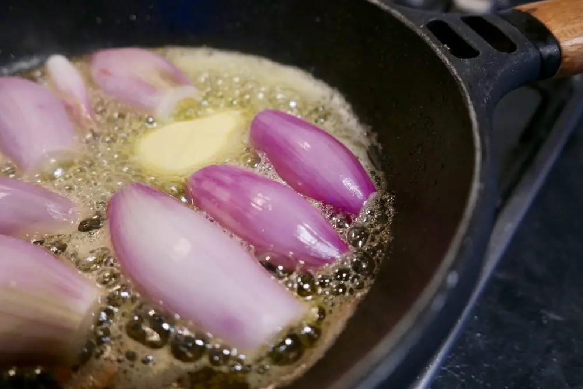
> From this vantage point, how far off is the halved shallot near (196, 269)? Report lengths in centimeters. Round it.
20 cm
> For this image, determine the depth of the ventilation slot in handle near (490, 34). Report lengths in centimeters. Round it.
23 cm
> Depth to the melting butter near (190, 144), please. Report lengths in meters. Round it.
0.24 m
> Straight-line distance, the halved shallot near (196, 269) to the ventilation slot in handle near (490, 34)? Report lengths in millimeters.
111 mm
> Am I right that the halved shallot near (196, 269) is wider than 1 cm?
Yes
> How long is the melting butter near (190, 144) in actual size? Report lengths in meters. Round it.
0.04 m
